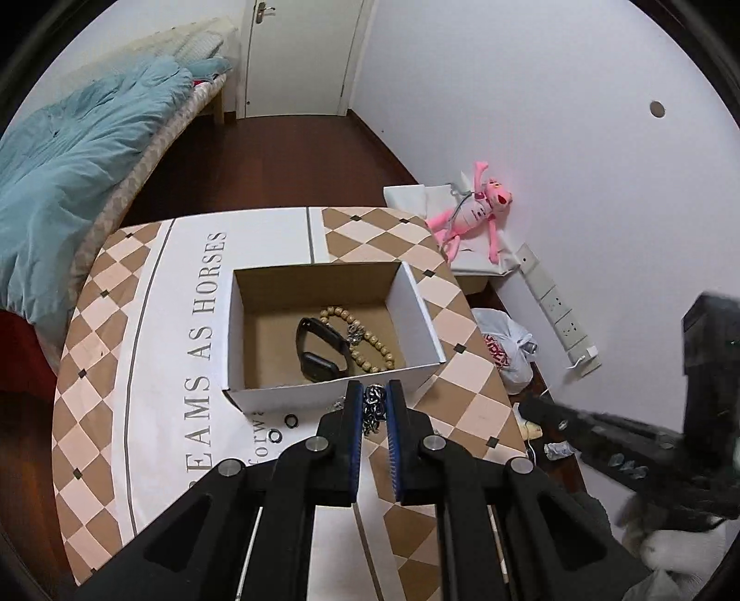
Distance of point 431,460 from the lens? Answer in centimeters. 6.7cm.
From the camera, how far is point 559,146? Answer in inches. 22.2in.
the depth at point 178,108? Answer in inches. 26.2in.
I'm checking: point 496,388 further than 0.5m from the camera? No.
